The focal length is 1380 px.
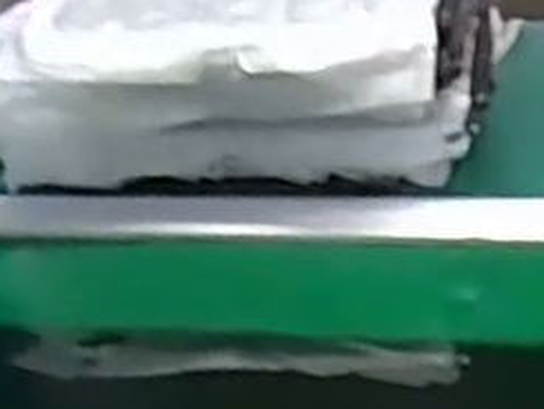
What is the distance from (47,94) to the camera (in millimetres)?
790

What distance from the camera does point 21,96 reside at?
31.17 inches

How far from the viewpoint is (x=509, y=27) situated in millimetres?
1010

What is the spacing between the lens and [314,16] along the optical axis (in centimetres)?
78.0

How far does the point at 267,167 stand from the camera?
0.814 m

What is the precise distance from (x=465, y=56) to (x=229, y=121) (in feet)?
0.458

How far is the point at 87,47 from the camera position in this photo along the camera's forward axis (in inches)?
31.28

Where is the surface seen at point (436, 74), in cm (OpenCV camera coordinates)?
(9.0, -7.1, 75.3)

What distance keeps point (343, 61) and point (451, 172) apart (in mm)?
119

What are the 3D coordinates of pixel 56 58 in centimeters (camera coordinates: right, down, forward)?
(-12.4, -8.4, 79.2)

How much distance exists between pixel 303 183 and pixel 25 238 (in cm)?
18.6

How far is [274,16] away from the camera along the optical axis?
2.584 ft

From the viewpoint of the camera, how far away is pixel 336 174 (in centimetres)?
81.6

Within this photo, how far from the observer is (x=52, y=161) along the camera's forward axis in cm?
82.6

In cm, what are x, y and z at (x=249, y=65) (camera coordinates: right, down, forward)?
(-1.2, -7.8, 77.2)
